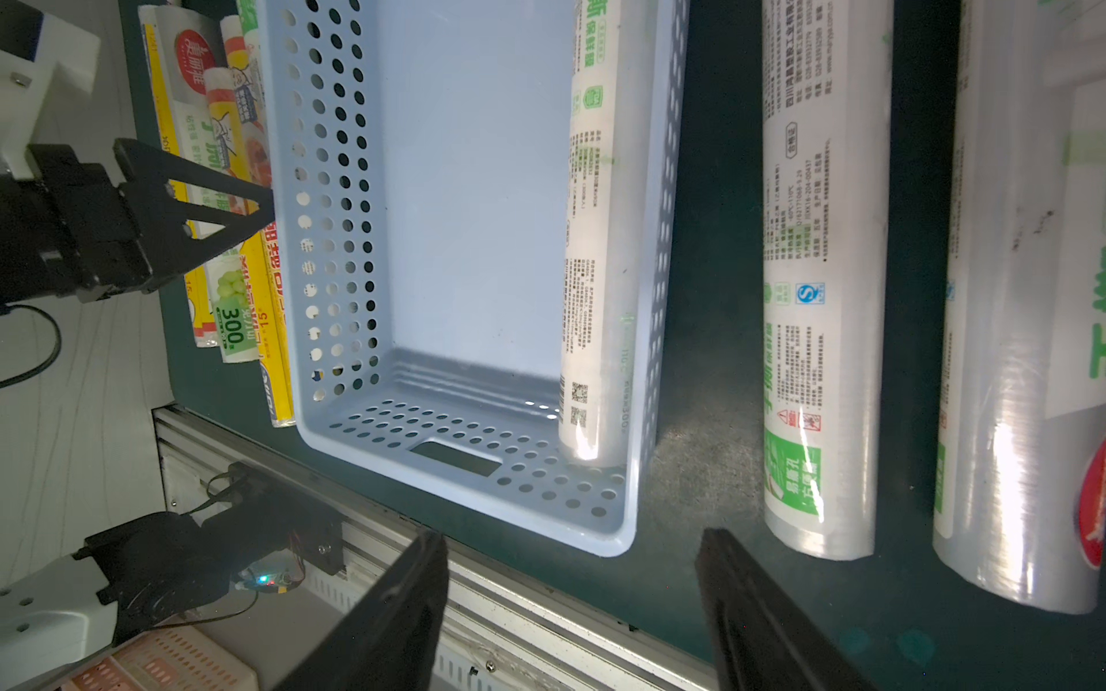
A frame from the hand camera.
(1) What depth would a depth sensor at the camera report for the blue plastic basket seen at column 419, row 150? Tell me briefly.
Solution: Close to 298 mm.
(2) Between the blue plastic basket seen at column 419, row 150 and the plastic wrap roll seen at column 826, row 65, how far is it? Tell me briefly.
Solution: That's roughly 261 mm.
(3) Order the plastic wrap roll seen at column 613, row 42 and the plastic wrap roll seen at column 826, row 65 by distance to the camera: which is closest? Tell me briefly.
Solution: The plastic wrap roll seen at column 826, row 65 is closest.
